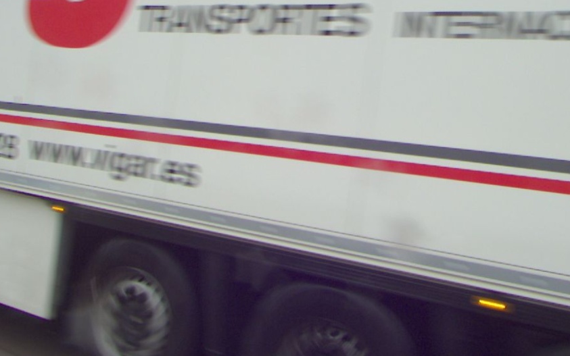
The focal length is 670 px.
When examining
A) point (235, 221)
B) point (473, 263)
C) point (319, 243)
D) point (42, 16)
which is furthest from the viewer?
point (42, 16)

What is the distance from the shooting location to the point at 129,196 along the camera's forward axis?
384 cm

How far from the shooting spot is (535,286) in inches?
98.1

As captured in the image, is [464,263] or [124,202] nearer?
[464,263]

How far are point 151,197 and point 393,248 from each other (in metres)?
1.48

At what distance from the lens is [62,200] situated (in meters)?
4.13

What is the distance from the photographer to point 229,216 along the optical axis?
3.43m

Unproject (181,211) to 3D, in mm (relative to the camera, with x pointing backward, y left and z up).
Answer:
(-3565, 540, -169)

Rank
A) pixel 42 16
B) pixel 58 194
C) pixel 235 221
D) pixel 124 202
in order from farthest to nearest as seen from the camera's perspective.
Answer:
pixel 42 16 → pixel 58 194 → pixel 124 202 → pixel 235 221

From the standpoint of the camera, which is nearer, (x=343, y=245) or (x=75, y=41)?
(x=343, y=245)

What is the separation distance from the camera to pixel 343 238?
306 centimetres

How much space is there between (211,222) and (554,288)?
1716 mm

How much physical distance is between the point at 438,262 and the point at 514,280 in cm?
32

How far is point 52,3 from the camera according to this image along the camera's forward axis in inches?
167

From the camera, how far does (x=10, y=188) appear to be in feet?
14.6

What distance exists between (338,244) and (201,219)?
815mm

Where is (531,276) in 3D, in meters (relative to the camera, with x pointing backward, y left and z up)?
(-2.49, -0.94, -0.36)

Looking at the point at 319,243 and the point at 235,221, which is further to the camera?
the point at 235,221

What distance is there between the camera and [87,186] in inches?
157

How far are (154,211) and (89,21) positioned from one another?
125cm

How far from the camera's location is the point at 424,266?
279 cm

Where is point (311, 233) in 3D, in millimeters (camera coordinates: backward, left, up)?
(-3134, -126, -252)

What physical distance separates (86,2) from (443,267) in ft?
8.79
